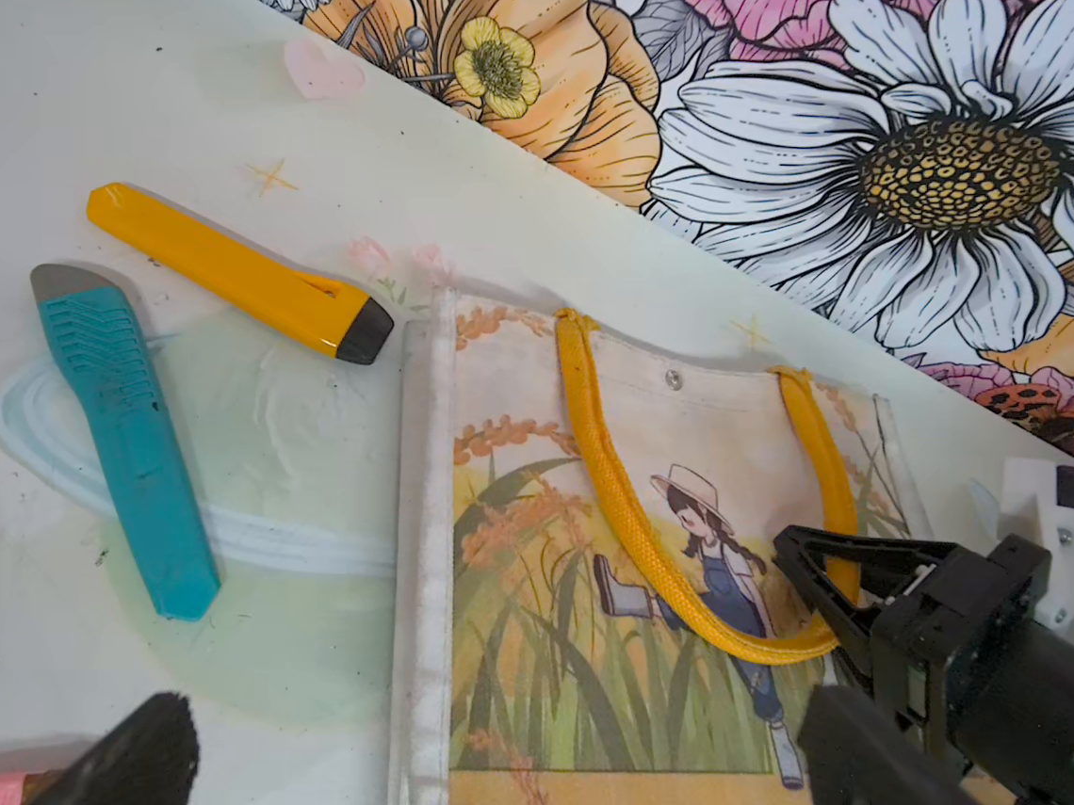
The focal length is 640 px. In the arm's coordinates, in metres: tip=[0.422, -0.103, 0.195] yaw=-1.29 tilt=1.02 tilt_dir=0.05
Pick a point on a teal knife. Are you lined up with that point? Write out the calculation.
Teal knife: pixel (126, 442)
Spot straight below the gripper: (344, 746)
Gap right in the picture ~ -0.098 m
Gap up in the picture ~ 0.099 m
Picture right, in the arm's axes = (cos(yaw), sin(yaw)) = (cos(-1.29), sin(-1.29)) = (0.277, -0.961)
Picture up, in the arm's axes = (-sin(yaw), cos(yaw)) = (0.961, 0.277)
Move = gap right * picture right + gap up * picture up = -0.098 * (0.277, -0.961) + 0.099 * (0.961, 0.277) = (0.068, 0.122) m
Target = tip + move = (0.422, -0.103) + (0.068, 0.122) = (0.490, 0.019) m
Distance to move = sqrt(0.068**2 + 0.122**2) = 0.140 m
Lined up (within 0.02 m)? 0.140 >= 0.02, so no
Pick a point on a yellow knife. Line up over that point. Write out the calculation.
Yellow knife: pixel (234, 272)
Spot straight below the gripper: (344, 746)
Gap right in the picture ~ -0.075 m
Gap up in the picture ~ 0.185 m
Picture right, in the arm's axes = (cos(yaw), sin(yaw)) = (cos(-1.29), sin(-1.29)) = (0.277, -0.961)
Picture up, in the arm's axes = (-sin(yaw), cos(yaw)) = (0.961, 0.277)
Move = gap right * picture right + gap up * picture up = -0.075 * (0.277, -0.961) + 0.185 * (0.961, 0.277) = (0.157, 0.123) m
Target = tip + move = (0.422, -0.103) + (0.157, 0.123) = (0.579, 0.020) m
Distance to move = sqrt(0.157**2 + 0.123**2) = 0.199 m
Lined up before the move (within 0.02 m)? 0.199 >= 0.02, so no
